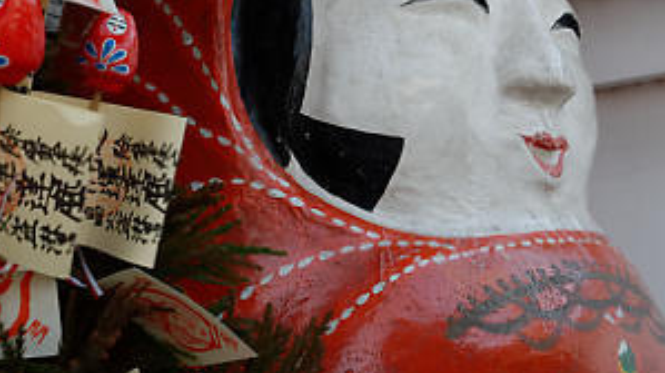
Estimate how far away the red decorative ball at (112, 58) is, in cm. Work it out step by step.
Endpoints: (105, 14), (105, 98)
Actual size ≈ 5.4 cm
Size in the image = 98 − 14 = 84 px
Focal length ≈ 1170 px
Depth = focal length × actual size ÷ size in the image = 1170 × 5.4 ÷ 84 = 75.2 cm
